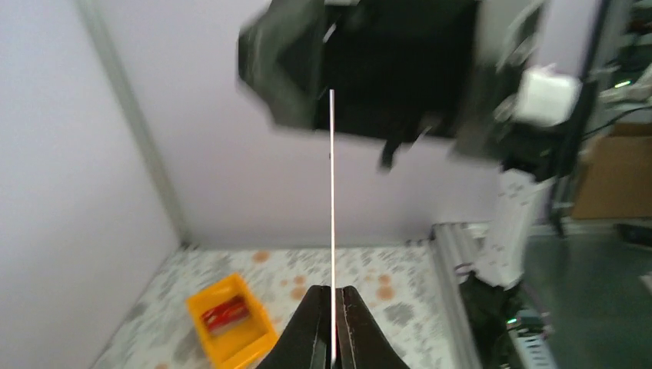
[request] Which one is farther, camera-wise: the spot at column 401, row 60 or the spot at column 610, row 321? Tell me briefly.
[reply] the spot at column 610, row 321
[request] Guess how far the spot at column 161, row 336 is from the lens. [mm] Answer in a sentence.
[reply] The camera is 707 mm from the spot at column 161, row 336.
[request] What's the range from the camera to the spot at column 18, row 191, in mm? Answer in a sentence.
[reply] The depth is 539 mm.
